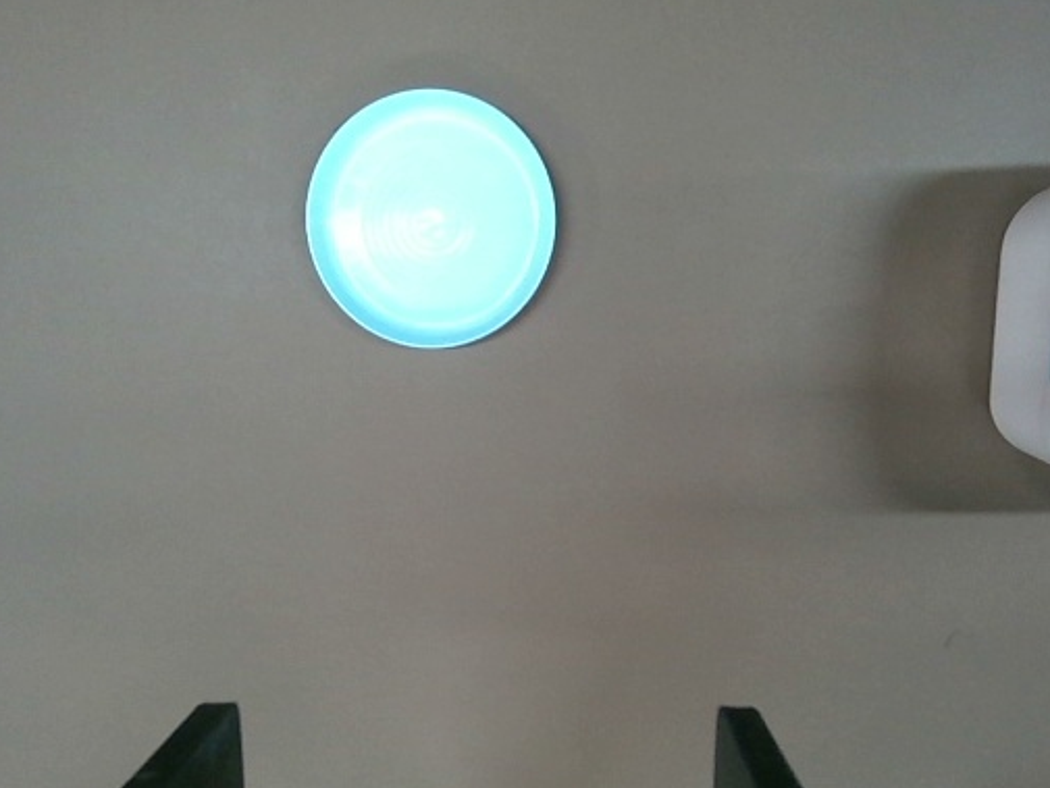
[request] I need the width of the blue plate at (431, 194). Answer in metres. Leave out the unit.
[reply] 0.184
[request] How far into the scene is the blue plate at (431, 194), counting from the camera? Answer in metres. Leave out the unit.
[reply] 0.596
